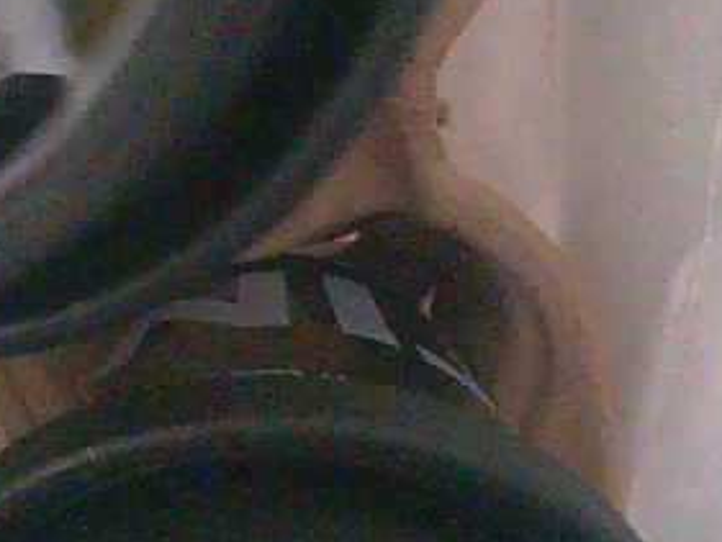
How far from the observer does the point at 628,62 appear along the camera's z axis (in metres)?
0.181

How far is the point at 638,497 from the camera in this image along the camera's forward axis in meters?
0.201

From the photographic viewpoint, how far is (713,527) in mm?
198

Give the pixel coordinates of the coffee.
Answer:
[317,314]

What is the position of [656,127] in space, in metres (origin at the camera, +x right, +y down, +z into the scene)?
(0.050, -0.025, 0.183)

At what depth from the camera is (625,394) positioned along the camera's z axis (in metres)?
0.198

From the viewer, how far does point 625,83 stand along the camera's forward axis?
0.182 meters

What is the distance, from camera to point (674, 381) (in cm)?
19.5

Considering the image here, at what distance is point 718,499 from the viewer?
0.197 meters

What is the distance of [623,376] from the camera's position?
0.197 m
